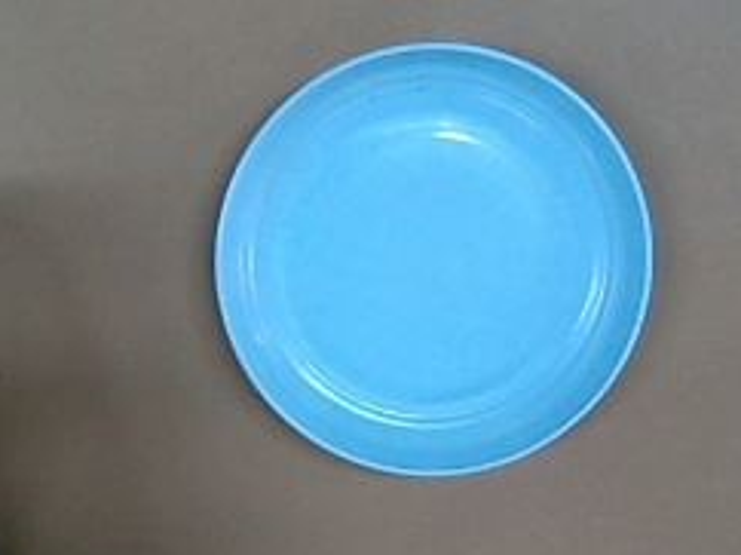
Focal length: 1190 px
Question: Does the blue plate have a width larger than 6 inches? True or false?
Answer: true

